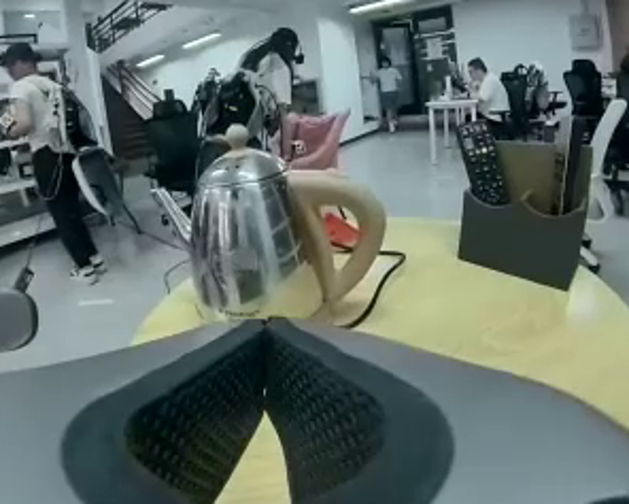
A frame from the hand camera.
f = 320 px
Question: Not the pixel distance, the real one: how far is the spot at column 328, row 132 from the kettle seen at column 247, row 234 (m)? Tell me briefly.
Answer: Estimated: 2.00 metres.

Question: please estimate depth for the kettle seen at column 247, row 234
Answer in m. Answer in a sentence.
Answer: The camera is 0.29 metres from the kettle seen at column 247, row 234.

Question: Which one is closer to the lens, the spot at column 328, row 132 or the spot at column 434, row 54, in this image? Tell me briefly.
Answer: The spot at column 328, row 132, I think.

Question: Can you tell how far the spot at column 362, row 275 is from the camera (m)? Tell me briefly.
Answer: Roughly 0.35 metres.

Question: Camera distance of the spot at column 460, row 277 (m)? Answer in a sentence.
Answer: Its depth is about 0.44 metres.

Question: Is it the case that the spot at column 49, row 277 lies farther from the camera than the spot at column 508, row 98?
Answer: No.

